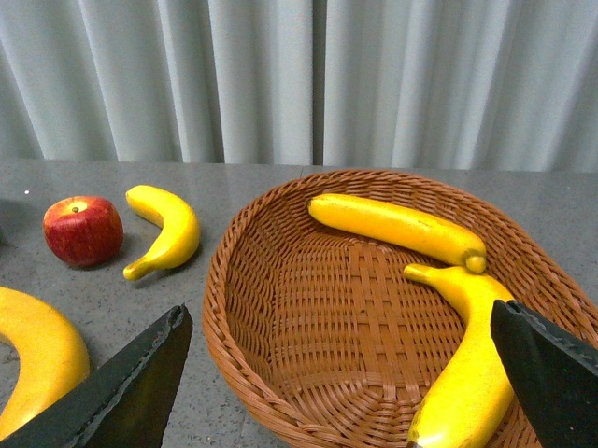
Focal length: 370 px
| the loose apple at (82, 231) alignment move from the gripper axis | left: 21.8 centimeters and down: 11.1 centimeters |
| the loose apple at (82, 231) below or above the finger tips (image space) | above |
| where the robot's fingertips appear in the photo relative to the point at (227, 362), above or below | above |
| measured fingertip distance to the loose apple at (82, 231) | 33.7 centimeters |
